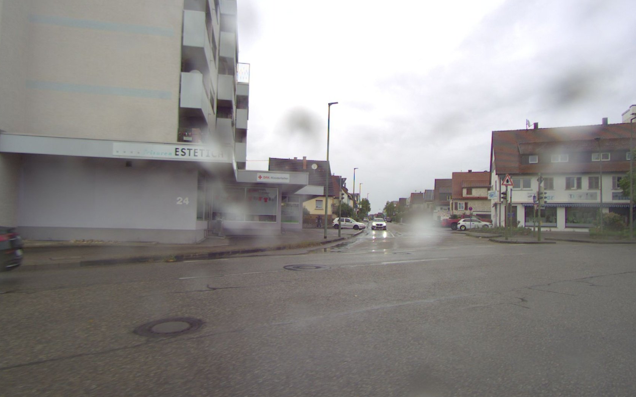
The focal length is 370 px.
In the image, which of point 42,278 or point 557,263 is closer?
point 42,278

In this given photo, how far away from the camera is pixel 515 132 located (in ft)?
163

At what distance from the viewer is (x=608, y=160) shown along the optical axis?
4290 cm

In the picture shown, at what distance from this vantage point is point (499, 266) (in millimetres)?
10420

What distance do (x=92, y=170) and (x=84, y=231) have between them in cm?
252

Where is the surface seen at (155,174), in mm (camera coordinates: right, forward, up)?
(-7180, 16285, 1024)

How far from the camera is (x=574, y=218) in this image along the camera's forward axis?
44081 mm

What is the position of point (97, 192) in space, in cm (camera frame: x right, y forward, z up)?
(-950, 1581, 23)

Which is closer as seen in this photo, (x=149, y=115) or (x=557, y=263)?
(x=557, y=263)

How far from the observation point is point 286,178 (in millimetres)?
23244

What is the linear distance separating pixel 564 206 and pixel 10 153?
165ft

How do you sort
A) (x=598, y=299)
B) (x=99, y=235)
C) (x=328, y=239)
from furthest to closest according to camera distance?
(x=328, y=239)
(x=99, y=235)
(x=598, y=299)

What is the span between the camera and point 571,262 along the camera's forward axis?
1144 cm

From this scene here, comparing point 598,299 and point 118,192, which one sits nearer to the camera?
point 598,299

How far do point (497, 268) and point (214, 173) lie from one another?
1702cm

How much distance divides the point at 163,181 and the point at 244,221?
8.31m

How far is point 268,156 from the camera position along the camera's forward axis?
191ft

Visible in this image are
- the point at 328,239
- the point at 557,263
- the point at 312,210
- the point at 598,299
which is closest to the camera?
the point at 598,299

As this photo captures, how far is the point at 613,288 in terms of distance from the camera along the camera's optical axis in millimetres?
7584

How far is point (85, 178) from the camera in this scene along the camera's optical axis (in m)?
15.7

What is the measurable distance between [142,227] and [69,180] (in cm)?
362

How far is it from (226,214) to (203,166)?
5.60m

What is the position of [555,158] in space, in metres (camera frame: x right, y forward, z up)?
(27.94, 44.90, 4.56)
